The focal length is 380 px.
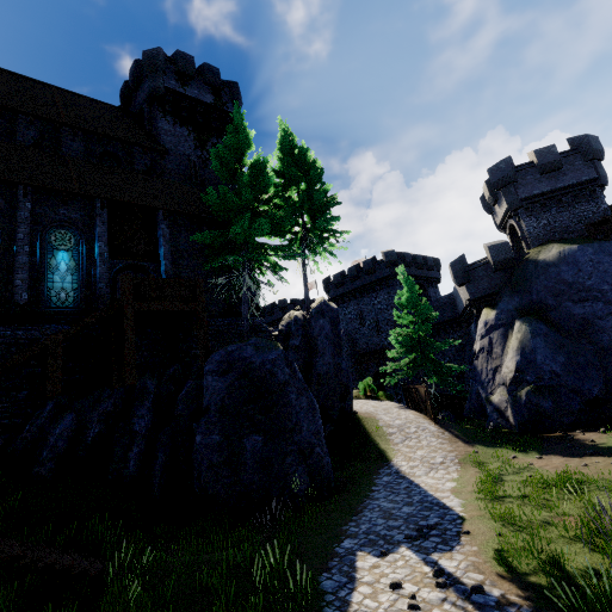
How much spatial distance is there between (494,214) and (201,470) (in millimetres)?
30425

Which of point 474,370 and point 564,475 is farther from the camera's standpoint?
point 474,370

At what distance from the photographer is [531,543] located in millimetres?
9372

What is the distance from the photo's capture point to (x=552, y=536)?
9.57m

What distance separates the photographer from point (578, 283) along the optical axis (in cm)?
2327

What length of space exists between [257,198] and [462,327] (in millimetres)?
29319

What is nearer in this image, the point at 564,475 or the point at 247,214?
the point at 564,475

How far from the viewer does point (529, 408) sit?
21.6 metres

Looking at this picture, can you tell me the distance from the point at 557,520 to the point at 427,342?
18502mm

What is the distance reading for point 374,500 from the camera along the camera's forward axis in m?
14.1

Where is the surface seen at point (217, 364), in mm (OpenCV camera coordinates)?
(-3473, 2216, 14810)

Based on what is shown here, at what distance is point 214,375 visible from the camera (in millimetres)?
14685

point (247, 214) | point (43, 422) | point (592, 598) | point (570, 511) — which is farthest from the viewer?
point (247, 214)

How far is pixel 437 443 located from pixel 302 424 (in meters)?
7.72

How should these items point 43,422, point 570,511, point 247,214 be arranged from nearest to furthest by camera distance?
point 570,511 → point 43,422 → point 247,214

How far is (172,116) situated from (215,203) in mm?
12084

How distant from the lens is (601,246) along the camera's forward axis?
77.3ft

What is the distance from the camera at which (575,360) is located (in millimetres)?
21333

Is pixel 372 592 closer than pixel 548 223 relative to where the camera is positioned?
Yes

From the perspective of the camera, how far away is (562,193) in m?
27.3

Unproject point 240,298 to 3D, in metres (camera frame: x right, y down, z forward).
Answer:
(-3.74, -0.47, 21.19)

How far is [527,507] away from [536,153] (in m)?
25.0

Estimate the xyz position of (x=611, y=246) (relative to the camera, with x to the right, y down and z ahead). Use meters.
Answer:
(17.74, -3.62, 23.60)
